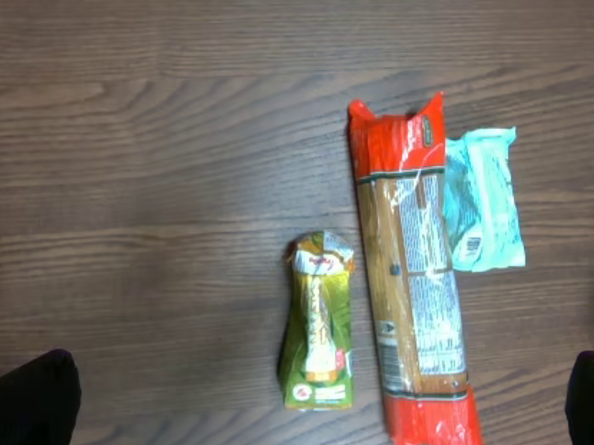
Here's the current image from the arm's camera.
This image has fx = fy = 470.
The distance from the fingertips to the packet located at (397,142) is 29.9 cm.
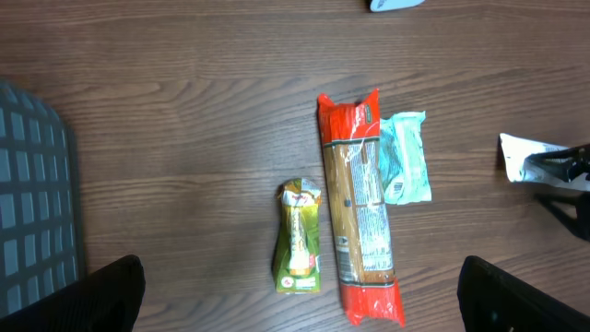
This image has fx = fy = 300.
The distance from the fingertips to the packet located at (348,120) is 29.9 cm.
